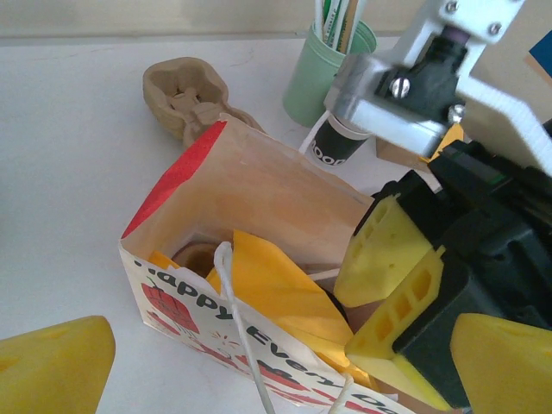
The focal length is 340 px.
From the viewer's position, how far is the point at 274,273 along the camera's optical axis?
343 mm

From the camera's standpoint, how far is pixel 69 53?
1.781 feet

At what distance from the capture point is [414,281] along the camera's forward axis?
12.7 cm

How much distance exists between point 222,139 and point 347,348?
156 mm

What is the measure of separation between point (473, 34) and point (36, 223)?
478 mm

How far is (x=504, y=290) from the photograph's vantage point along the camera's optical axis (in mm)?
108

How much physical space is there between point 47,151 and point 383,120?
0.489 metres

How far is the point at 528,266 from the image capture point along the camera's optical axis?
10.5 cm

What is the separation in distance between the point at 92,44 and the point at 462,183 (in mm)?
634

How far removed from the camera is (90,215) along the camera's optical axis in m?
0.435

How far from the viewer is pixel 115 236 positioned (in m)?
0.431

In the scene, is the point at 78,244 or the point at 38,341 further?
the point at 78,244

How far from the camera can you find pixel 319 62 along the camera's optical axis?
0.495 m

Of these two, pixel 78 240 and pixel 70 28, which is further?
pixel 70 28

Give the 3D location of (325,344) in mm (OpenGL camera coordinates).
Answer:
(35, -99, -242)

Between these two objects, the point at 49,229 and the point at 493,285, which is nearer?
the point at 493,285

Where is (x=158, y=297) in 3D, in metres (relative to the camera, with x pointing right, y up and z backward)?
(-0.079, -0.060, -0.225)

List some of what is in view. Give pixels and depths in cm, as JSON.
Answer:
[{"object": "brown moulded cup carrier", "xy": [185, 96], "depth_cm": 51.6}, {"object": "takeout coffee", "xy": [336, 147], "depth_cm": 51.7}]
